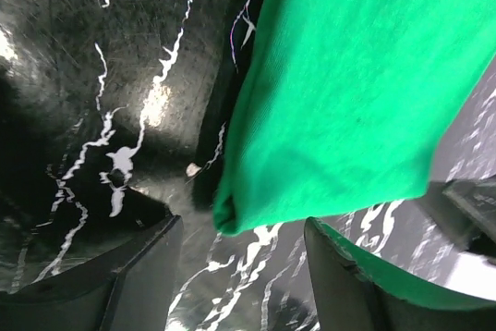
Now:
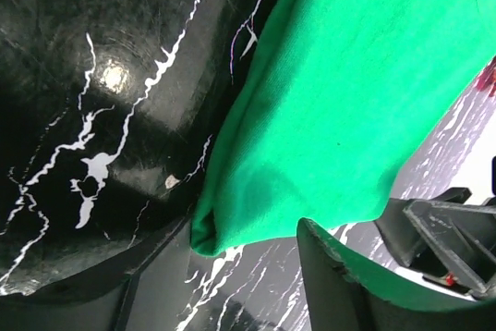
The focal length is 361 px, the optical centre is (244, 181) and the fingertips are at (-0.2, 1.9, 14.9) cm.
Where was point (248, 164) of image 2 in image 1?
[259, 146]
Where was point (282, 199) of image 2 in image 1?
[304, 179]
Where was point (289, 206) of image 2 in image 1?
[313, 186]
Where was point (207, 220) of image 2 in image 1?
[227, 203]
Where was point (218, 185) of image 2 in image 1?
[233, 169]
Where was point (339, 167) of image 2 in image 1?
[364, 144]
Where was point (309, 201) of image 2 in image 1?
[336, 180]
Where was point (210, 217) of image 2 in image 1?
[230, 200]
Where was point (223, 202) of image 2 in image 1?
[239, 184]
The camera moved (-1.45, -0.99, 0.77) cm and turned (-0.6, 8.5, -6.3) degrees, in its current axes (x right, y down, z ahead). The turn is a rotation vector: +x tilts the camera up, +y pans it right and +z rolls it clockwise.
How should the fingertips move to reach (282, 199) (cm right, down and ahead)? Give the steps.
Match in image 1: (304, 179)
Lens distortion: small
Without the rotation = (304, 179) rotated by (0.6, -8.5, 6.3) degrees = (250, 179)
Parallax in x = 250 - 282 = -32 px
Pixels from centre = 250 - 244 = 6 px
Depth = (focal length * move right - pixels from centre * move ahead) / parallax = (361 * (-1.45) - 6 * 0.77) / (-32) = (-523.45 - 4.62) / (-32) = -528.07 / (-32) = 16.5 cm
Right of the camera = (x - centre x) * depth / focal length = (282 - 244) * 16.5 / 361 = 1.7 cm
Down from the camera = (y - centre y) * depth / focal length = (199 - 181) * 16.5 / 361 = 0.8 cm
From the fingertips = (right, down, depth) - fingertips = (1.7, 0.8, 16.5) - (-0.2, 1.9, 14.9) = (1.9, -1.1, 1.6) cm
Between the fingers? no
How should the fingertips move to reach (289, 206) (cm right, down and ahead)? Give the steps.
Match in image 1: (313, 186)
Lens distortion: small
Without the rotation = (313, 186) rotated by (0.6, -8.5, 6.3) degrees = (258, 187)
Parallax in x = 258 - 289 = -31 px
Pixels from centre = 258 - 244 = 14 px
Depth = (focal length * move right - pixels from centre * move ahead) / parallax = (361 * (-1.45) - 14 * 0.77) / (-31) = (-523.45 - 10.78) / (-31) = -534.23 / (-31) = 17.2 cm
Right of the camera = (x - centre x) * depth / focal length = (289 - 244) * 17.2 / 361 = 2.1 cm
Down from the camera = (y - centre y) * depth / focal length = (206 - 181) * 17.2 / 361 = 1.2 cm
From the fingertips = (right, down, depth) - fingertips = (2.1, 1.2, 17.2) - (-0.2, 1.9, 14.9) = (2.3, -0.7, 2.3) cm
Between the fingers? no
